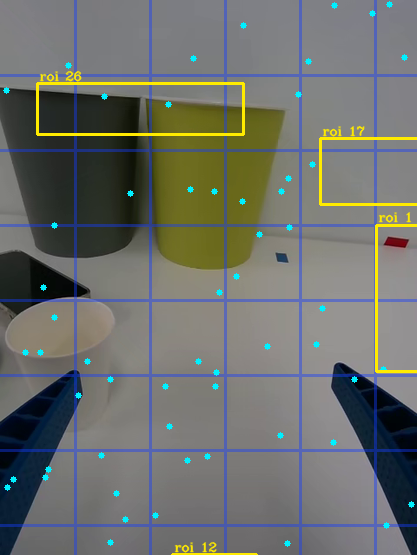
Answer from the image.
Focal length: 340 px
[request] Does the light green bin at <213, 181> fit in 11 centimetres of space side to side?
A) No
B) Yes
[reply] A)
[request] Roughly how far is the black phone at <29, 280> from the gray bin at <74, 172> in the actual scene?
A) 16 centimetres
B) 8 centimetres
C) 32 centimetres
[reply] A)
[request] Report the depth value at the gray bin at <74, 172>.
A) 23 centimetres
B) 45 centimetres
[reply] B)
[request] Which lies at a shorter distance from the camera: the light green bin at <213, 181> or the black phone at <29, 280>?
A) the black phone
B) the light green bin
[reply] A)
